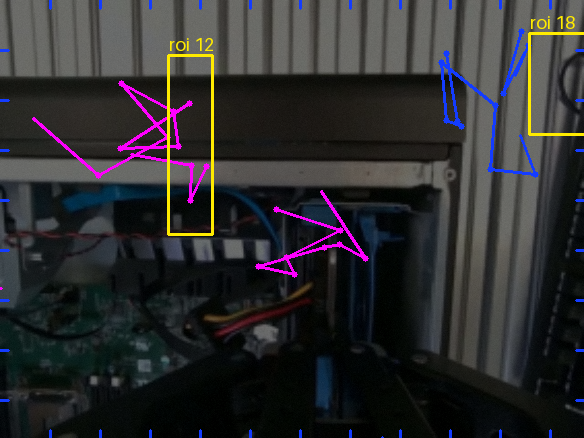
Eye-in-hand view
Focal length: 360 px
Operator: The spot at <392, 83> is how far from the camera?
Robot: The spot at <392, 83> sits about 150 mm away.
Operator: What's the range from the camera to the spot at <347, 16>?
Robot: Looks like 312 mm.
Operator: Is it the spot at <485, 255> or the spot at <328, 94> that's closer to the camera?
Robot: The spot at <328, 94> is closer.
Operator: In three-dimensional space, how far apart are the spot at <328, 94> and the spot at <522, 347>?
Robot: roughly 321 mm
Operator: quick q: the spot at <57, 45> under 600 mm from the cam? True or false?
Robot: True.
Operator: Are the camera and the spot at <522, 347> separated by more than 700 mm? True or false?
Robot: False.
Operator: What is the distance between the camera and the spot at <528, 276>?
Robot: About 325 mm.
